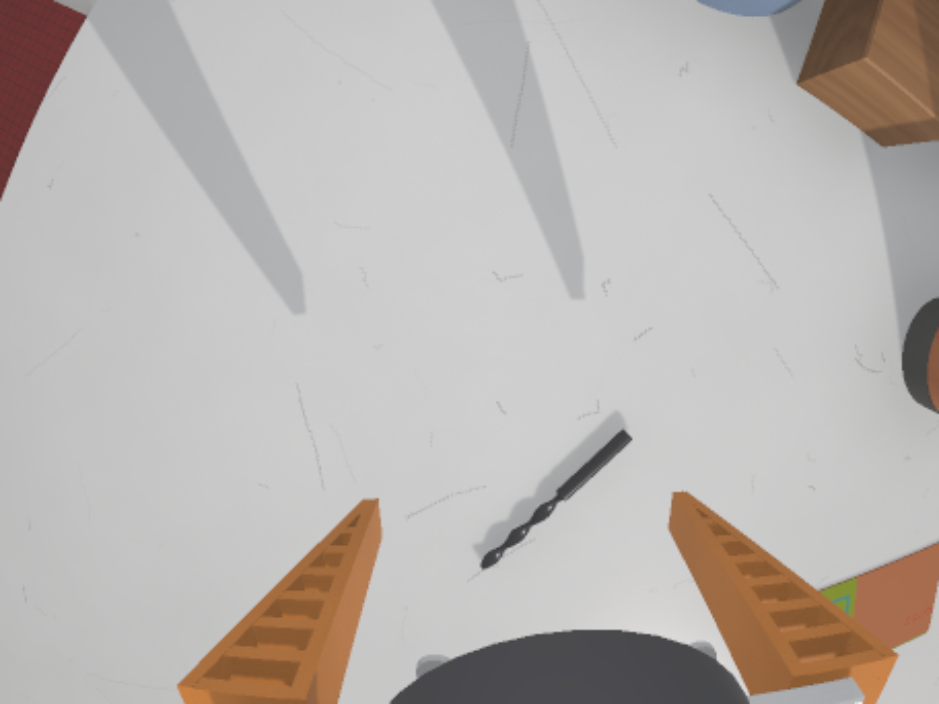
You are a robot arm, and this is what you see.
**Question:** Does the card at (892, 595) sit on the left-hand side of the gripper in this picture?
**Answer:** no

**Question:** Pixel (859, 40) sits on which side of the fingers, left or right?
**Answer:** Right, judging by the image.

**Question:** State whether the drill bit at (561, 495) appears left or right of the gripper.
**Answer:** I'd say right.

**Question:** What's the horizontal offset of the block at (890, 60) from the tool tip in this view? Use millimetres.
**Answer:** It's 96 millimetres right.

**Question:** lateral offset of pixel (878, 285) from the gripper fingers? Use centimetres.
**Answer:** Should be 12.3 centimetres right.

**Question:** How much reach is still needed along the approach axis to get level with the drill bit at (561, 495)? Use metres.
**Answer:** About 0.032 metres along the axis.

